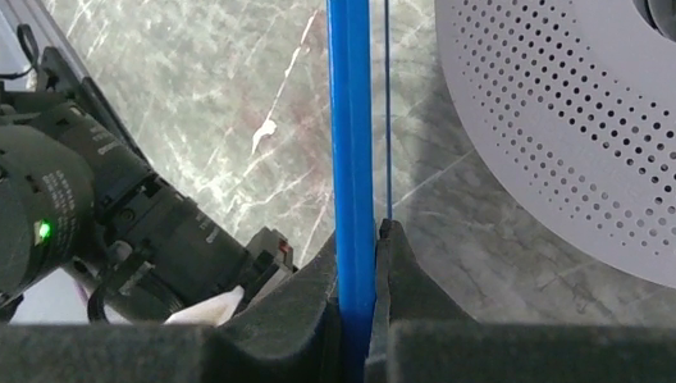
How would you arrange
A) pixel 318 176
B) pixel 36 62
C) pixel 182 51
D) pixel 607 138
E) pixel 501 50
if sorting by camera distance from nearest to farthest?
pixel 607 138
pixel 501 50
pixel 318 176
pixel 182 51
pixel 36 62

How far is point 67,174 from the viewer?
201mm

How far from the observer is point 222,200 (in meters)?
0.443

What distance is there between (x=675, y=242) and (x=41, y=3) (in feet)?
2.335

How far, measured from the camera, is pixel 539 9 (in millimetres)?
182

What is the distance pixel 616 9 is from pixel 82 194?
19.2cm

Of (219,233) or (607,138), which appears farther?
(219,233)

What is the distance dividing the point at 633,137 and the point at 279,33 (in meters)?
0.266

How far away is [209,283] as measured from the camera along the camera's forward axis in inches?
9.64

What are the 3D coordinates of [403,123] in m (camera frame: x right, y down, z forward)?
(0.038, -0.039, 0.311)

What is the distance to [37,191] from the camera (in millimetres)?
179

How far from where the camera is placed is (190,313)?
222 millimetres

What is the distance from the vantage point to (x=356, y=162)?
0.083 metres

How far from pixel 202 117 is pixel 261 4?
0.360 ft

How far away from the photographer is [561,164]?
0.605 ft

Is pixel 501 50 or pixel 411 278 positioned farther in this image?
pixel 501 50

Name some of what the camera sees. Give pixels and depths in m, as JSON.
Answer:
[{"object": "grey perforated disc", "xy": [634, 113], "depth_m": 0.164}]

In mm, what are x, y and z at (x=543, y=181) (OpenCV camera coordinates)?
(72, -4, 188)
